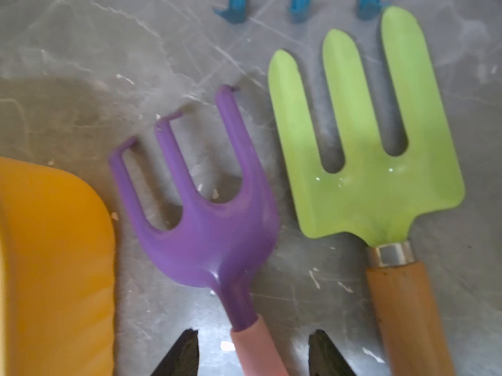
Which way in the image should the green trowel at (368, 200) be dragged so it ends up nearer the purple fork at (212, 252), right or left?
Left

If this photo were cut into a left photo and a right photo, which one, left or right, would the green trowel at (368, 200) mostly be missing from?
Left

